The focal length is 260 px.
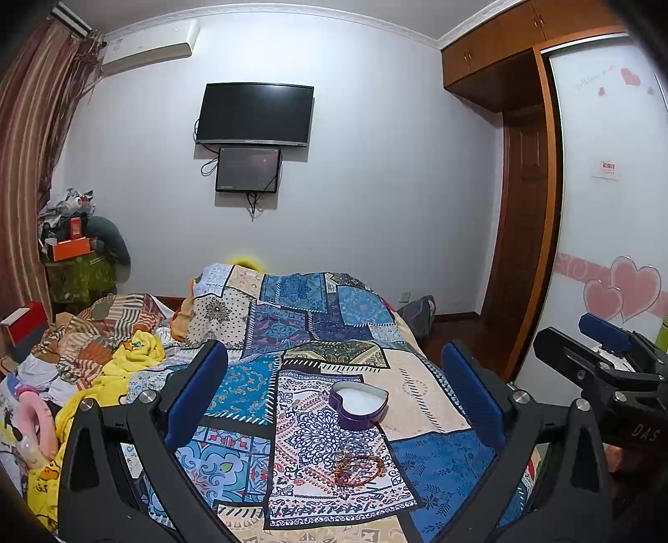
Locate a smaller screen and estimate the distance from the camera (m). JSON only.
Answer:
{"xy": [249, 169], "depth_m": 1.413}

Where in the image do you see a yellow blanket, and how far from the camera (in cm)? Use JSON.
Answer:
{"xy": [134, 355], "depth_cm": 49.6}

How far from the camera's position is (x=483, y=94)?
1466 millimetres

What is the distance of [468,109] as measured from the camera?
1687mm

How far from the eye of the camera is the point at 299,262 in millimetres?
1717

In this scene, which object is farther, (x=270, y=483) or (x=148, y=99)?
(x=148, y=99)

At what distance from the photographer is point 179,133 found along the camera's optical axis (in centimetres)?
129.9

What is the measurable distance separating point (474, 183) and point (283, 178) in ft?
5.101

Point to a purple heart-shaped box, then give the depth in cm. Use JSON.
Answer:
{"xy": [358, 404], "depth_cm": 37.6}

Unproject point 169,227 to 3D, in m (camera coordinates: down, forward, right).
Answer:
(-0.275, 1.443, -1.099)

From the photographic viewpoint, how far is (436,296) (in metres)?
2.063

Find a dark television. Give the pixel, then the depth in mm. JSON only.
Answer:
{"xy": [255, 115], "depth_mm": 1329}

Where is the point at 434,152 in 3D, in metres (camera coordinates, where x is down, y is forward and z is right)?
(-0.898, 1.723, 0.771)

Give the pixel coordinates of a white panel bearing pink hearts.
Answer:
(626,288)

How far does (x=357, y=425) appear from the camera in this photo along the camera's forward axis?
33.5 centimetres

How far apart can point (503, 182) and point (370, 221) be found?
1.319 meters

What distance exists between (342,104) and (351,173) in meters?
0.508

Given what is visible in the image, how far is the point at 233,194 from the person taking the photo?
4.918 feet

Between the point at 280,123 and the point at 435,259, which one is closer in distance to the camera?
the point at 280,123

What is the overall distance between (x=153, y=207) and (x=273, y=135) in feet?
3.069

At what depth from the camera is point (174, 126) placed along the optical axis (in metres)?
1.273

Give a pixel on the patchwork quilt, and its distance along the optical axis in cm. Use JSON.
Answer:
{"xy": [451, 464], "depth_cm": 23.3}

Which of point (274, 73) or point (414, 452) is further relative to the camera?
point (274, 73)
